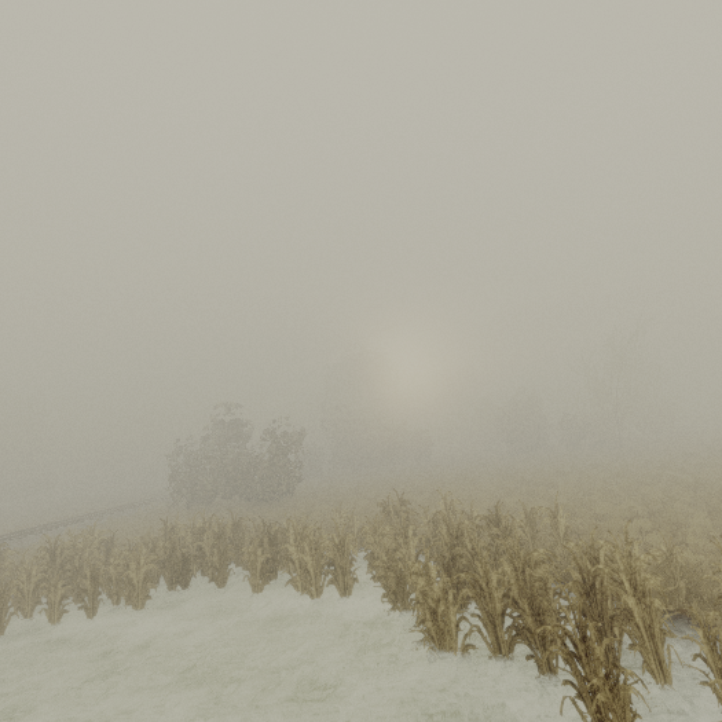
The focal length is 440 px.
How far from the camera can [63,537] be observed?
2483cm

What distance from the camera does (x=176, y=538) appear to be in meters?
14.8

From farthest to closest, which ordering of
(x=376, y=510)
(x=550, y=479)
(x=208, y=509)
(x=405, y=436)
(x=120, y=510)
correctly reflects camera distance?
(x=405, y=436) > (x=120, y=510) > (x=208, y=509) > (x=550, y=479) > (x=376, y=510)

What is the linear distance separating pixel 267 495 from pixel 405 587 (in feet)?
66.0

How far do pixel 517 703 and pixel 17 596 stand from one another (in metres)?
13.2

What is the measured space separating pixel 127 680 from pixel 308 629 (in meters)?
3.63

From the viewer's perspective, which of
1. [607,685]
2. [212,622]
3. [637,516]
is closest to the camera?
[607,685]

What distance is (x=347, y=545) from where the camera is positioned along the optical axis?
11.1 meters

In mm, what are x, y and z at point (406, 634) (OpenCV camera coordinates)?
(977, 5739, 9378)

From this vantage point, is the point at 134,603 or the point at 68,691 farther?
the point at 134,603

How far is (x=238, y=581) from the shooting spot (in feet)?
46.7

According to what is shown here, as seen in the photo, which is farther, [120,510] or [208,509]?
[120,510]

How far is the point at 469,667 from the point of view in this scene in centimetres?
771

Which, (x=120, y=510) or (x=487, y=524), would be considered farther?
(x=120, y=510)

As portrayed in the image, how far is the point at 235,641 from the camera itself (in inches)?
401

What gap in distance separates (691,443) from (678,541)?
94.2ft

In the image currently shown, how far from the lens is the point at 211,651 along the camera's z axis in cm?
989

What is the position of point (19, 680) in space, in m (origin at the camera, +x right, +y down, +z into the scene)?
(-7.03, 6.62, 9.67)

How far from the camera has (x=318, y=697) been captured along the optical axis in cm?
770
